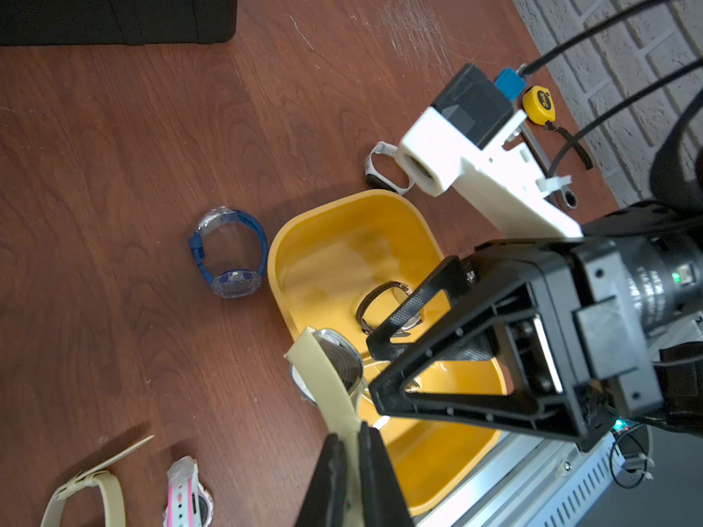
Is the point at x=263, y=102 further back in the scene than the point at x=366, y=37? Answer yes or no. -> No
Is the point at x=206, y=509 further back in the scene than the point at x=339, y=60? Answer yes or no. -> No
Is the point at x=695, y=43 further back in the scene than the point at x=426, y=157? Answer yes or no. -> Yes
